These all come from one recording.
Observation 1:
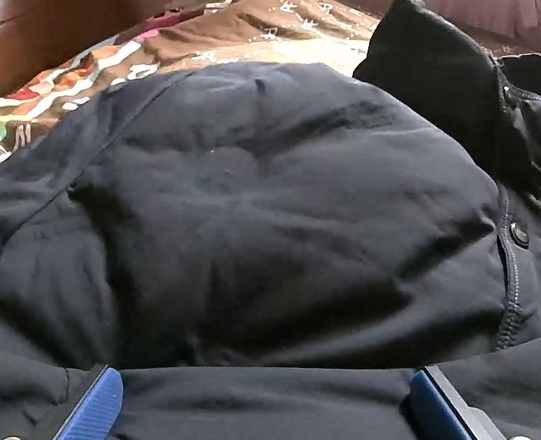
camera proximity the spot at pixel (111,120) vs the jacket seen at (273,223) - the jacket seen at (273,223)
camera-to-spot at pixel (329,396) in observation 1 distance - 3.8 inches
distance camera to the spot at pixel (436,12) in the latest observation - 29.6 inches
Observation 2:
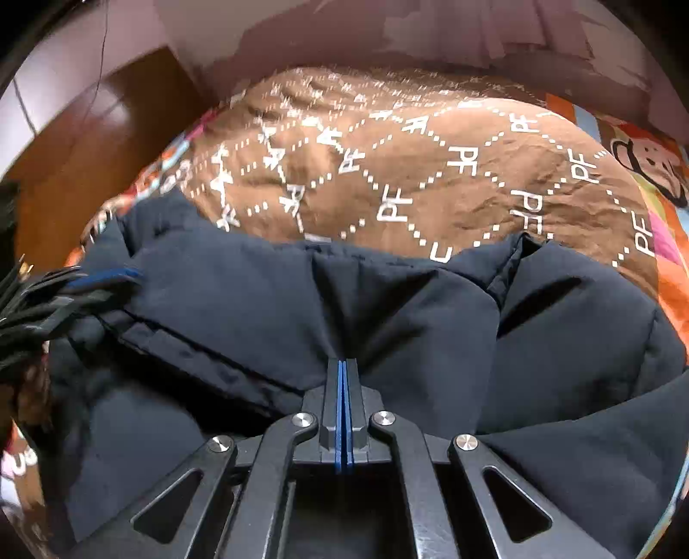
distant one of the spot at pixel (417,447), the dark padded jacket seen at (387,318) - the dark padded jacket seen at (387,318)
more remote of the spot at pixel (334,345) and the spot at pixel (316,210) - the spot at pixel (316,210)
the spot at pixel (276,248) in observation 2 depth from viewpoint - 5.7 inches
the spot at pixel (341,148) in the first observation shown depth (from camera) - 5.9 inches
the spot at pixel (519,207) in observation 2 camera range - 5.7 inches
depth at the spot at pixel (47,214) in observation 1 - 5.4 inches
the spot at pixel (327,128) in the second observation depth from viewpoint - 10.9 inches
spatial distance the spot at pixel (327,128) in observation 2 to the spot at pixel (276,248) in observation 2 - 8.9 inches
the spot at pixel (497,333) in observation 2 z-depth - 4.2 inches
